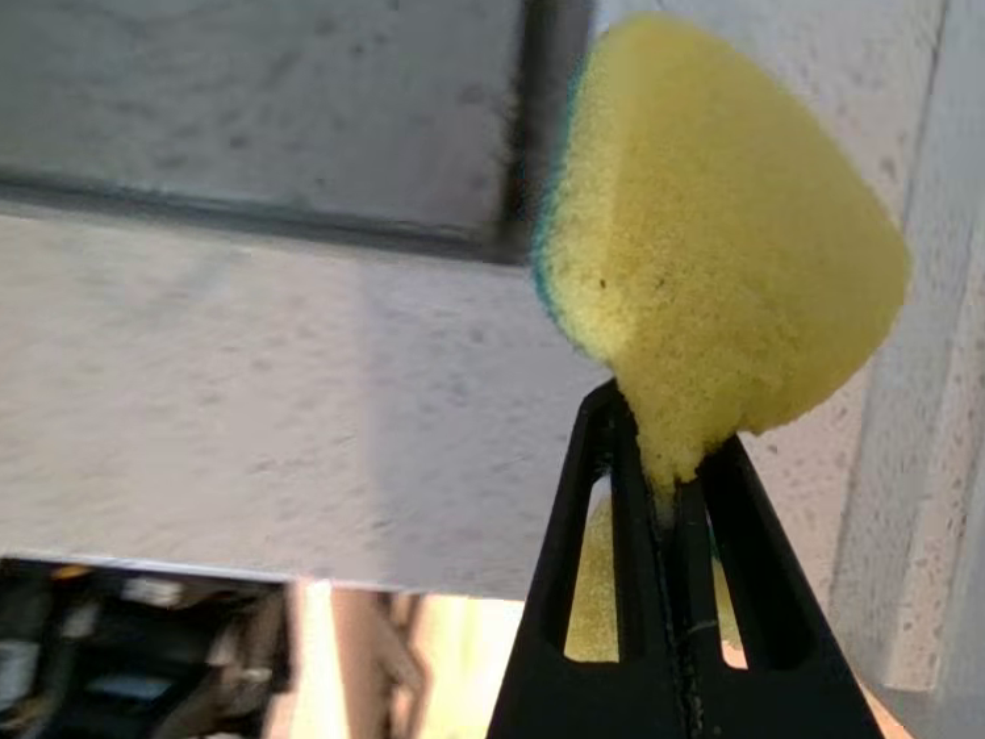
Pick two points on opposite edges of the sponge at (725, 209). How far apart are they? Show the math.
True size ≈ 4.5 cm
Endpoints: (551, 314), (834, 145)
Apparent size = √((834 − 551)² + (314 − 145)²) = 330 px
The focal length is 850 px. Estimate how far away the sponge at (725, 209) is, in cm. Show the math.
Depth = focal length × true size / apparent size = 850 × 4.5 / 330 = 11.6 cm
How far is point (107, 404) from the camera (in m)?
0.247
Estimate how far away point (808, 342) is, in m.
0.115
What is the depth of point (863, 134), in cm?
25.6
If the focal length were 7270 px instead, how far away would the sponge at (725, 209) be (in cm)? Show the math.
Depth = focal length × true size / apparent size = 7270 × 4.5 / 330 = 99.1 cm
